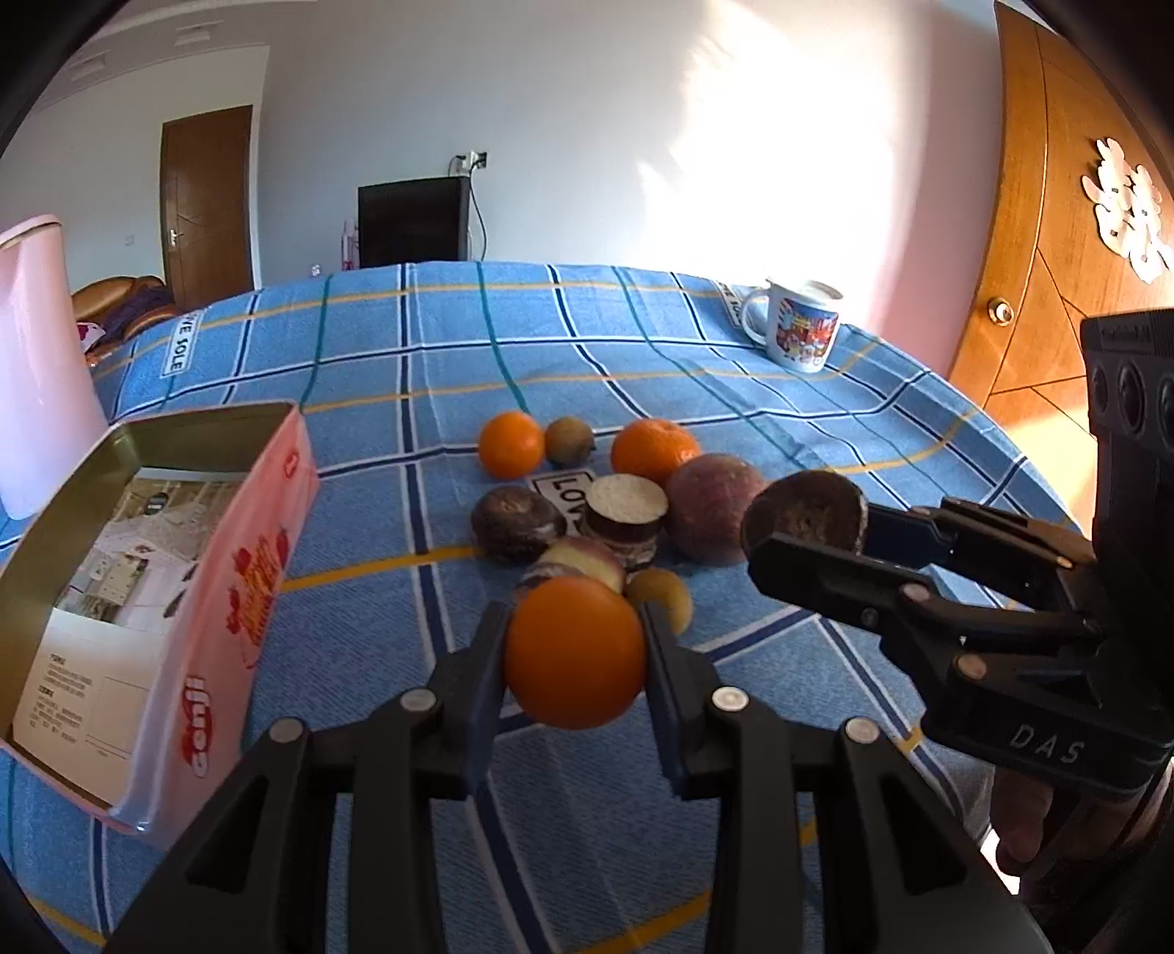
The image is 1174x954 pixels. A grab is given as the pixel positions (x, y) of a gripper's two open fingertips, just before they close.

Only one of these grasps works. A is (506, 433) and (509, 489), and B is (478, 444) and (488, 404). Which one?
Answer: A

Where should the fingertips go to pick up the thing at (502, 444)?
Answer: [[466, 437], [571, 481]]

